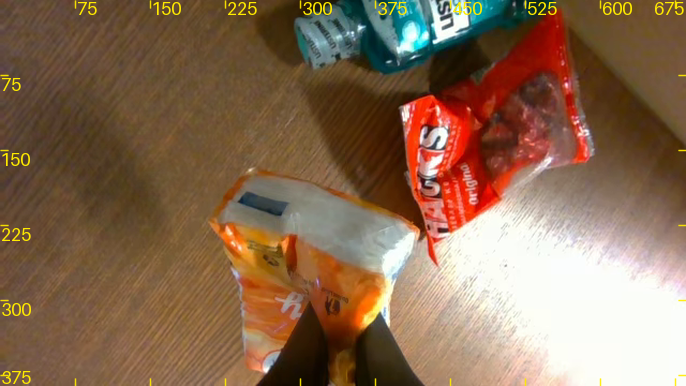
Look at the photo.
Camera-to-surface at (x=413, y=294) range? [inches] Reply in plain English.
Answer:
Its depth is about 10.5 in.
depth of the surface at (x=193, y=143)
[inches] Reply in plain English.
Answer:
Somewhere near 9.0 in.
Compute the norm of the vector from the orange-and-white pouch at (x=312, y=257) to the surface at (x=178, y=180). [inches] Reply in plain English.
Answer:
Estimated: 7.2 in.
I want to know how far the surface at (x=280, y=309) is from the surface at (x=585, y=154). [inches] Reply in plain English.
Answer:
Roughly 9.4 in in a straight line.
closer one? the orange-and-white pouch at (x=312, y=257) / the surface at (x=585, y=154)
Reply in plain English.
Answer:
It looks like the orange-and-white pouch at (x=312, y=257) is nearer.
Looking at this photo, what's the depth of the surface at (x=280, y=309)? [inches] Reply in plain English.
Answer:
That's 3.9 in.
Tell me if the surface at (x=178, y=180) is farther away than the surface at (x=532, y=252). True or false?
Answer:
False
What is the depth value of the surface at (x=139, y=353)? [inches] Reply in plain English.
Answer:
It's 9.2 in away.
